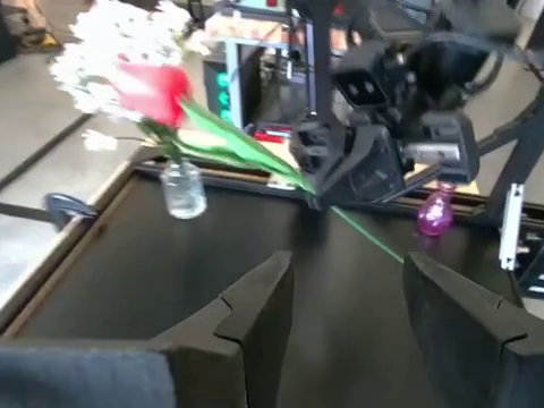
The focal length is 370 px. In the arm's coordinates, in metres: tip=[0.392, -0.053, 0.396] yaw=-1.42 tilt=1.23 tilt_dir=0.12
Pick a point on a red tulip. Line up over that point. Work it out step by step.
Red tulip: at (152, 86)
Spot straight below the gripper: below the image
Gap right in the image ≈ -0.206 m
Gap up in the image ≈ 0.361 m
Image right, in the arm's axes = (cos(yaw), sin(yaw)) = (cos(-1.42), sin(-1.42)) = (0.150, -0.989)
Image up, in the arm's axes = (-sin(yaw), cos(yaw)) = (0.989, 0.150)
Move = gap right · image right + gap up · image up = -0.206 · (0.150, -0.989) + 0.361 · (0.989, 0.150) = (0.326, 0.258) m
Target = tip + move = (0.392, -0.053) + (0.326, 0.258) = (0.718, 0.205) m
Distance to move = √(0.326² + 0.258²) = 0.416 m
Already lined up (within 0.02 m)? 0.416 ≥ 0.02, so no
